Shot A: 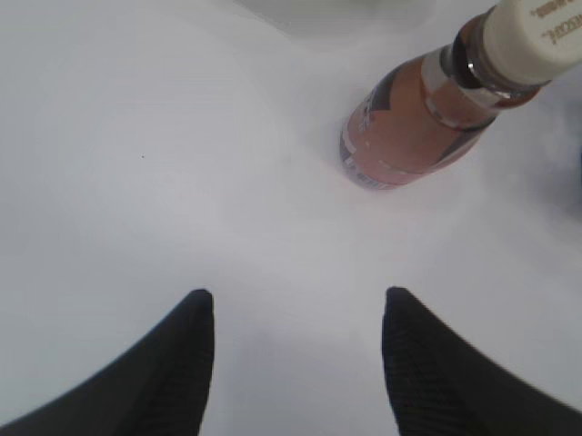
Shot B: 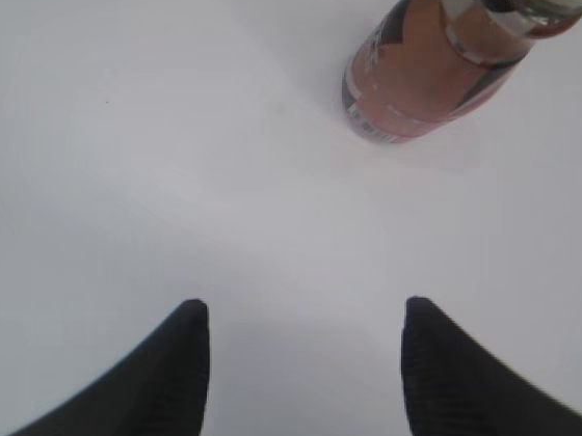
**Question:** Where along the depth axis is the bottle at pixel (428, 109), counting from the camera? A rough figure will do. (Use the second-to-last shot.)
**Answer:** About 19 cm.

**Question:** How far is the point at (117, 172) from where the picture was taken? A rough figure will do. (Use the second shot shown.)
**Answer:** About 26 cm.

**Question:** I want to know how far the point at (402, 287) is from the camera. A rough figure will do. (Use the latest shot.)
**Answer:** It's 28 cm away.

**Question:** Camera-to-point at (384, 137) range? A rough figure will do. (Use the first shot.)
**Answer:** It's 22 cm away.

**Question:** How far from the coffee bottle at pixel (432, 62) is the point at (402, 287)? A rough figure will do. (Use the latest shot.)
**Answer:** ~13 cm

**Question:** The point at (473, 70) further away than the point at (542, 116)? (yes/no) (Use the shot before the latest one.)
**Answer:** no

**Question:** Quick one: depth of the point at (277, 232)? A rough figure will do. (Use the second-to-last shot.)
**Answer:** Around 28 cm.

